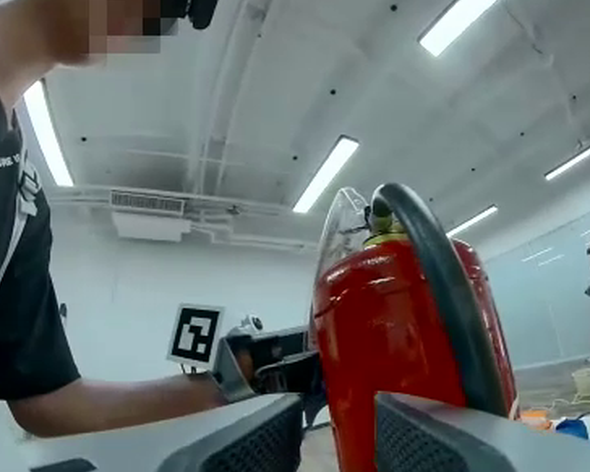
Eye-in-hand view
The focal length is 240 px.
The distance from the camera to the surface at (396, 94) is 2.70 m.
The surface at (123, 197) has a depth from the camera of 2.75 m.
Comparing the surface at (218, 279) with the surface at (326, 463), the nearer to the camera is the surface at (326, 463).
